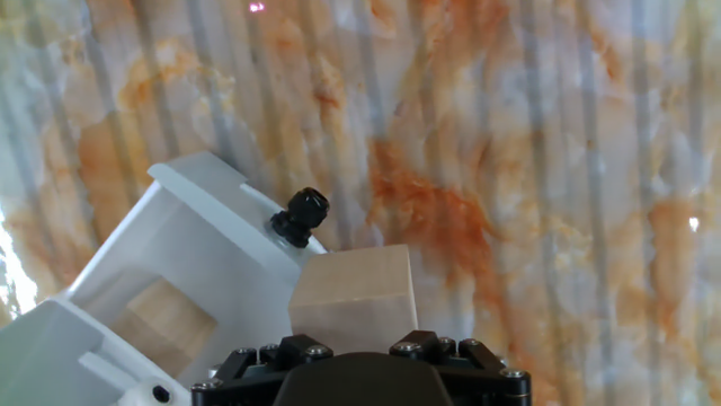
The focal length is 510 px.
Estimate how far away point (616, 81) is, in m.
0.385
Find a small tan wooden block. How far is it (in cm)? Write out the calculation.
Pixel: (163, 325)
Edges: (132, 300), (198, 351)
Apparent size = sqrt((198 - 132)^2 + (351 - 300)^2) = 83 px
Physical size ≈ 6.0 cm
Depth = focal length * physical size / apparent size = 510 * 6.0 / 83 = 36.9 cm
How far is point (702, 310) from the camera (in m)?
0.424
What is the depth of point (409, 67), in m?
0.385
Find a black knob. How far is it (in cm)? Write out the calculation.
Pixel: (294, 221)
Edges: (284, 236), (323, 197)
Apparent size = sqrt((323 - 284)^2 + (236 - 197)^2) = 55 px
Physical size ≈ 3.6 cm
Depth = focal length * physical size / apparent size = 510 * 3.6 / 55 = 33.4 cm
